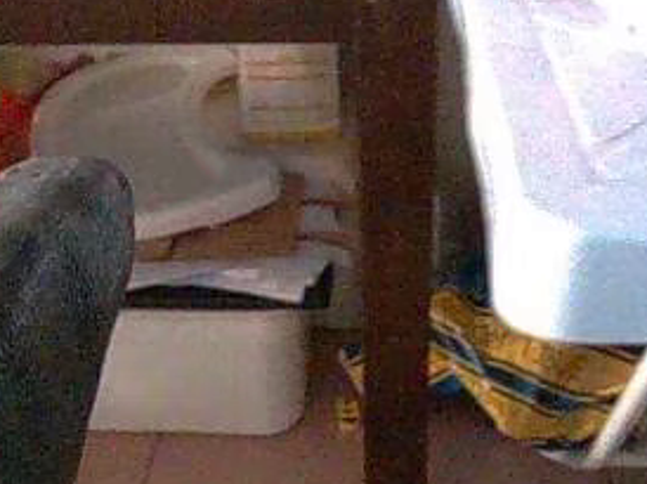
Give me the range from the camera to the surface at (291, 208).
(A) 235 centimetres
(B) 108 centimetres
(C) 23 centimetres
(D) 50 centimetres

(B)

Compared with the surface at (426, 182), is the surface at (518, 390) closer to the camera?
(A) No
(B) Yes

(A)

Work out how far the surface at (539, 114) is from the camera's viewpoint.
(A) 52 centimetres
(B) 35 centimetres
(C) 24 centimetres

(B)

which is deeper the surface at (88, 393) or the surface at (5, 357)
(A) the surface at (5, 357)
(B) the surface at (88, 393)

(B)

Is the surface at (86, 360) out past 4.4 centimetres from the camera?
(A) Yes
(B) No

(A)

